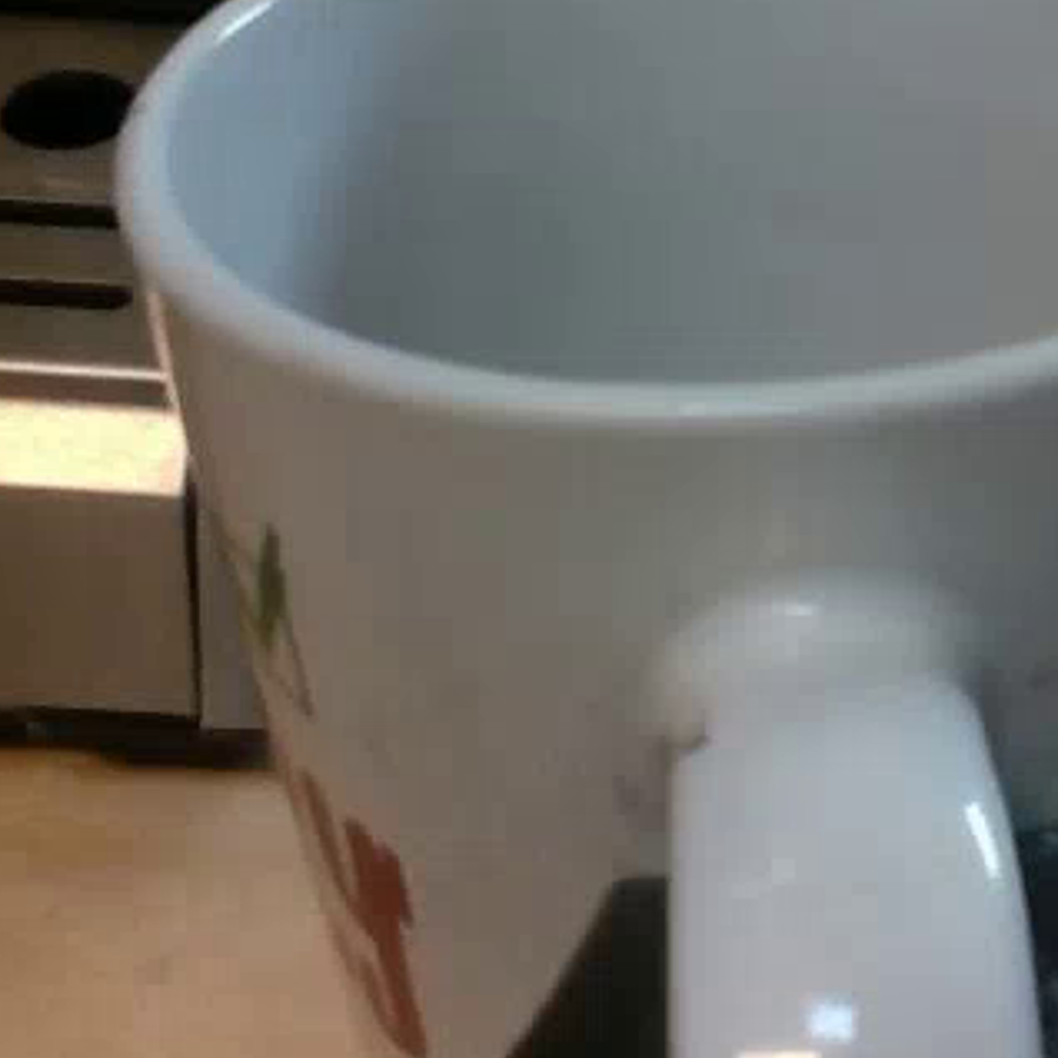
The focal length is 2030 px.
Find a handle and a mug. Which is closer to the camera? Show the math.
Handle: pixel (840, 976), depth ≈ 8.5 cm
Mug: pixel (773, 277), depth ≈ 17.4 cm
Depths: 8.5 < 17.4
Closer: handle
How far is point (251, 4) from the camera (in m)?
0.142
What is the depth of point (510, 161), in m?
0.162
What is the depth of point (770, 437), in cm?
10.3
